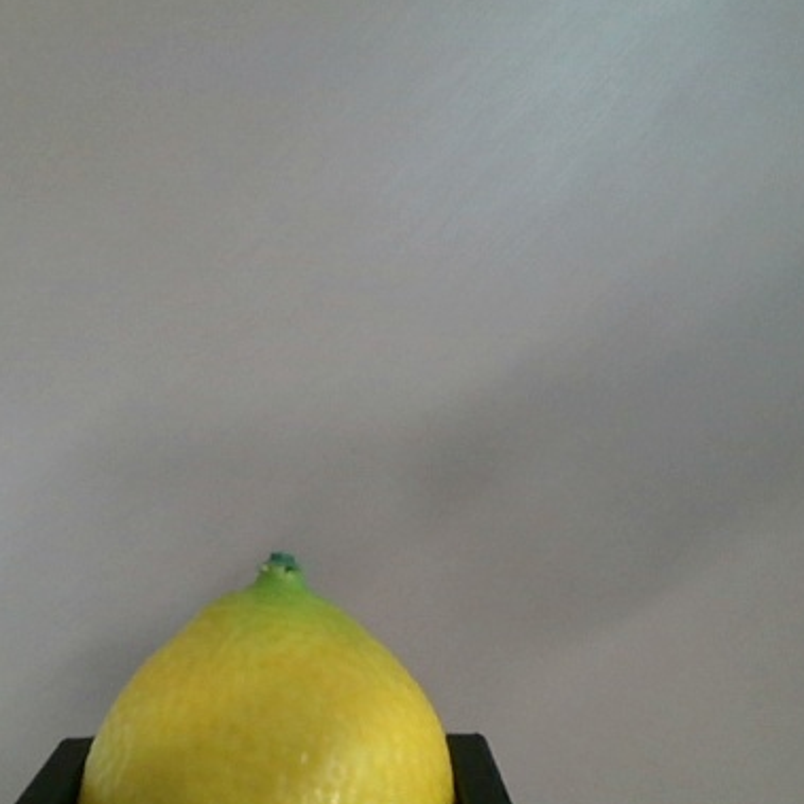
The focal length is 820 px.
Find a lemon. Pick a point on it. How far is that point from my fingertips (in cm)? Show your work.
Where the fingertips would meet: at (273, 764), depth ≈ 16.4 cm
Lemon: at (268, 800), depth ≈ 12.7 cm
Forward = object depth - fingertip depth = 12.7 - 16.4 = -3.7 cm
Right of the fingertips ≈ 0.2 cm
Down from the fingertips ≈ -0.8 cm
Straight-line distance = sqrt(forward^2 + right^2 + down^2) = sqrt((-3.7)^2 + 0.2^2 + (-0.8)^2) = 3.8 cm
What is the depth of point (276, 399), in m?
0.250
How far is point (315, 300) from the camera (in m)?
0.244
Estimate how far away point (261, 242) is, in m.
0.242
